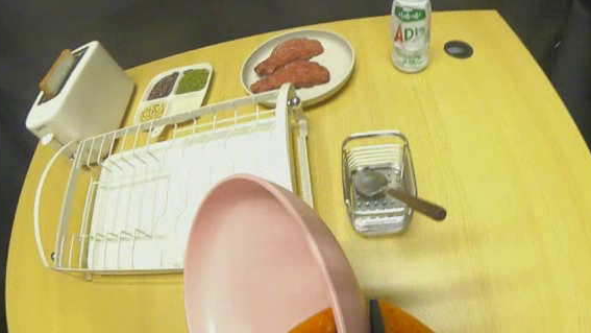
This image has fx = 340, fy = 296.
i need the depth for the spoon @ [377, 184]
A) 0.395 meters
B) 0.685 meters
A
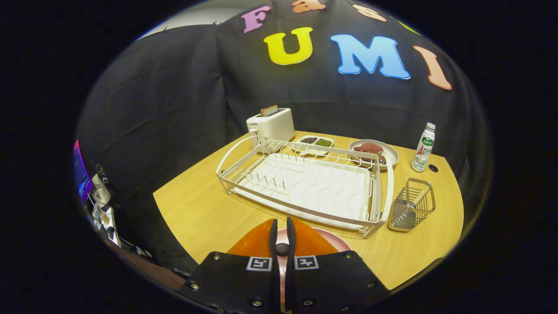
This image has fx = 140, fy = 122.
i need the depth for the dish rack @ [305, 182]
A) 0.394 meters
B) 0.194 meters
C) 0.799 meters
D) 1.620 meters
A
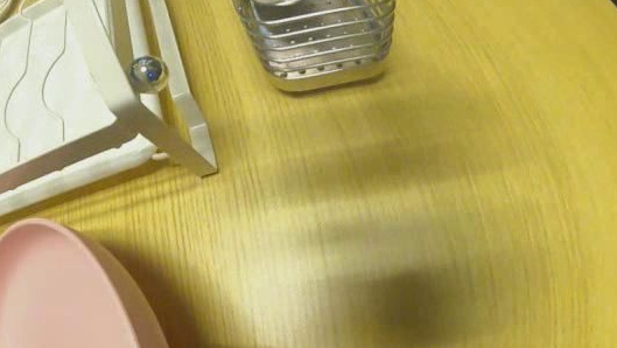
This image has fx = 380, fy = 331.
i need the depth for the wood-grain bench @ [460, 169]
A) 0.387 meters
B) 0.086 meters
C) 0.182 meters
C
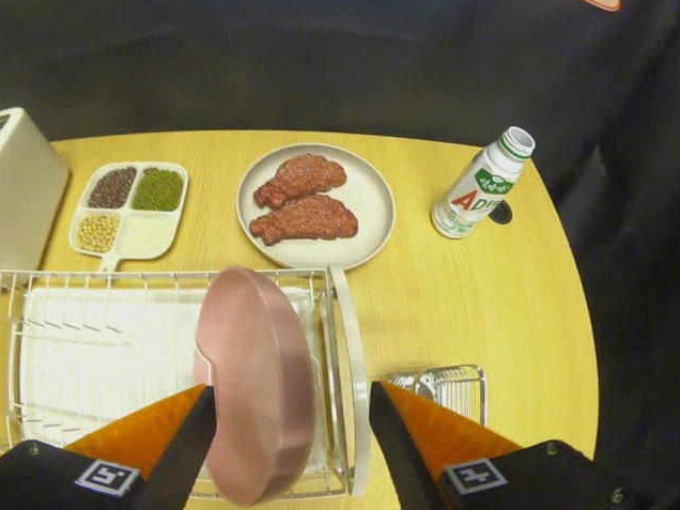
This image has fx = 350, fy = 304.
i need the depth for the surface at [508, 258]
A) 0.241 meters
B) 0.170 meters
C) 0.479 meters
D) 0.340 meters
C
